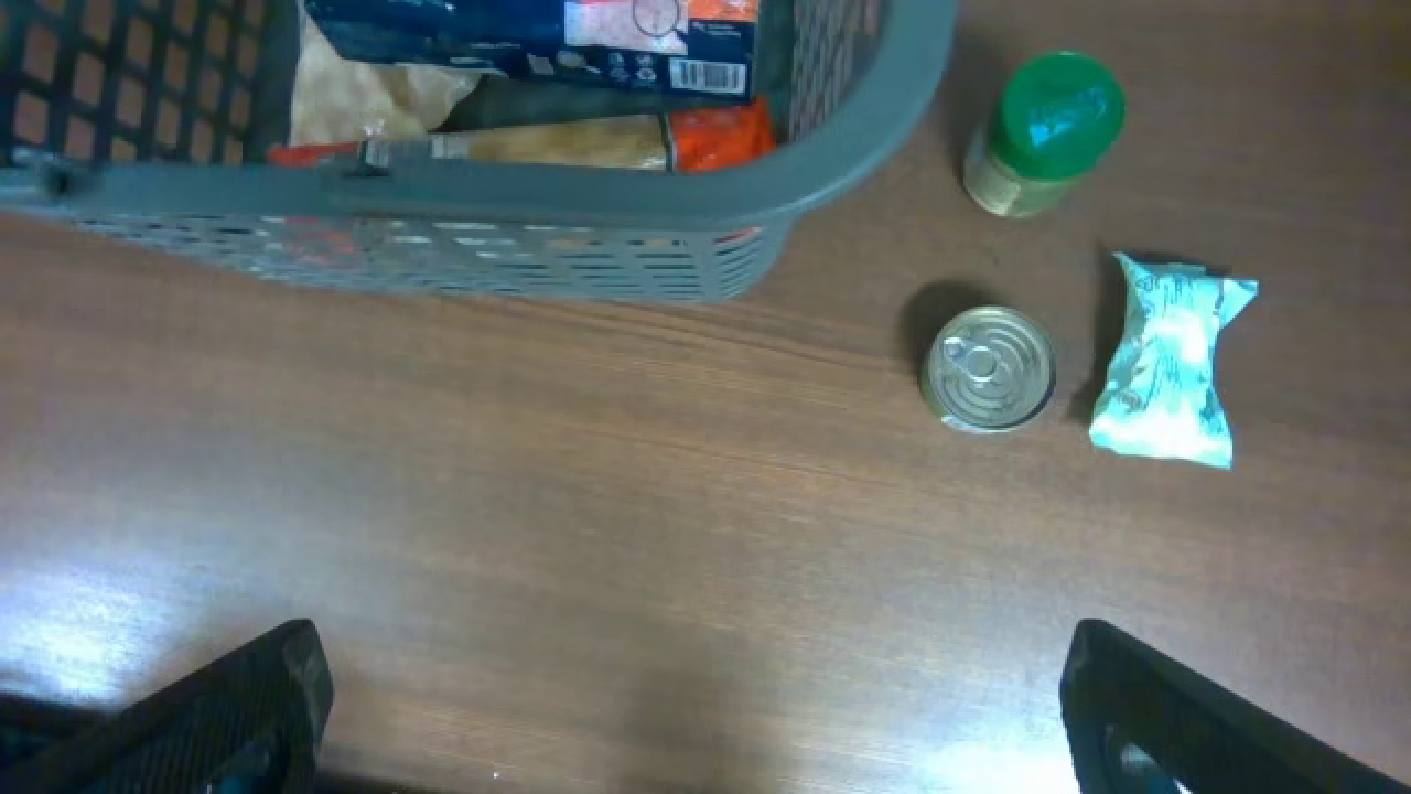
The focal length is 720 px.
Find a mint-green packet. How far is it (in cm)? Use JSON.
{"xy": [1167, 360], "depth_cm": 42.1}
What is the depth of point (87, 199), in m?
0.22
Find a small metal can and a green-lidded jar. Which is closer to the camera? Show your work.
Small metal can: pixel (991, 369), depth: about 43.0 cm
Green-lidded jar: pixel (1039, 129), depth: about 39.1 cm
Compare the depths: 39.1 < 43.0
Closer: green-lidded jar
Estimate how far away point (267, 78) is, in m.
0.48
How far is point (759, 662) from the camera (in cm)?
45.0
